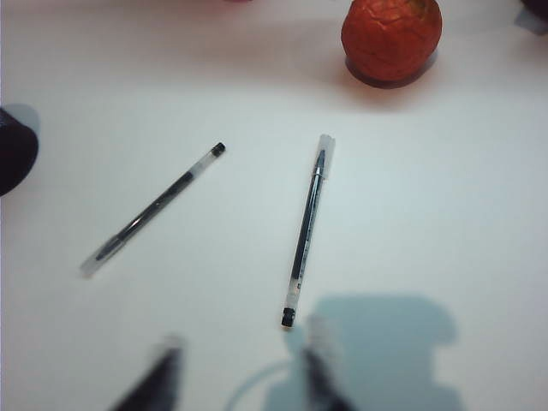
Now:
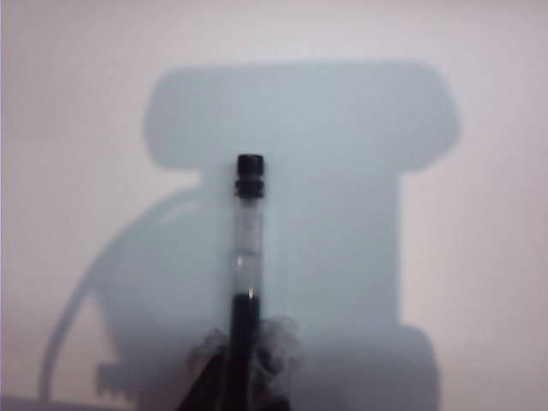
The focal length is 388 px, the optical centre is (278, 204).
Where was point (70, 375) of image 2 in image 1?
[101, 197]
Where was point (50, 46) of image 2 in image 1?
[122, 107]
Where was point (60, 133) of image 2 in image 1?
[119, 129]
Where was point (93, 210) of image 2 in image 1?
[123, 149]
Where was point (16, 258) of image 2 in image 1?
[95, 163]
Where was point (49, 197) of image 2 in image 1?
[110, 146]
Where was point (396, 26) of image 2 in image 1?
[217, 103]
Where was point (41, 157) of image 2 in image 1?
[111, 135]
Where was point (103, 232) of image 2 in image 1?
[124, 155]
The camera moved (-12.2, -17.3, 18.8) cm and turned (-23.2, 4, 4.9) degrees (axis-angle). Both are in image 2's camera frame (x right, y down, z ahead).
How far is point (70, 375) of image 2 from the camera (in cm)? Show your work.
Same point in image 1: (101, 197)
Lens distortion: small
Without the rotation = (101, 197) rotated by (23.2, -4, -4.9) degrees = (42, 45)
Shift in y = 45 - 375 = -330 px
Pixels from centre = 45 - 204 = -159 px
Depth = (focal length × move down - pixels from centre × move ahead) / shift = (388 × (-17.3) - (-159) × 18.8) / (-330) = (-6712.4 - (-2989.2)) / (-330) = -3723.2 / (-330) = 11.3 cm
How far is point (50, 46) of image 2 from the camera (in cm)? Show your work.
Same point in image 1: (122, 107)
Lens distortion: small
Without the rotation = (122, 107) rotated by (23.2, -4, -4.9) degrees = (34, -78)
Shift in y = -78 - 46 = -124 px
Pixels from centre = -78 - 204 = -282 px
Depth = (focal length × move down - pixels from centre × move ahead) / shift = (388 × (-17.3) - (-282) × 18.8) / (-124) = (-6712.4 - (-5301.6)) / (-124) = -1410.8 / (-124) = 11.4 cm
